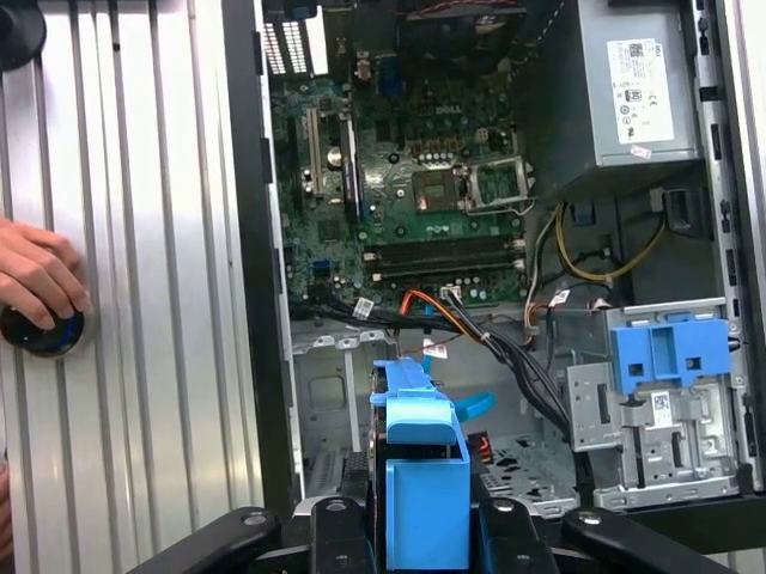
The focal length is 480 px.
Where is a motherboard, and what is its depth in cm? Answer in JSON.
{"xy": [402, 176], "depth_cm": 48.1}
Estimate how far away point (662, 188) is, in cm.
40.6
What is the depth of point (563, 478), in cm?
37.8
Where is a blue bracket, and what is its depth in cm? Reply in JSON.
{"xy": [426, 489], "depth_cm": 11.7}
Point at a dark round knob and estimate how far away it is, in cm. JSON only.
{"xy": [19, 331], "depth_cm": 42.7}
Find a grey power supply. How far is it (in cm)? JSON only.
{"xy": [607, 118], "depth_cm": 34.8}
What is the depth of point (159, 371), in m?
0.481
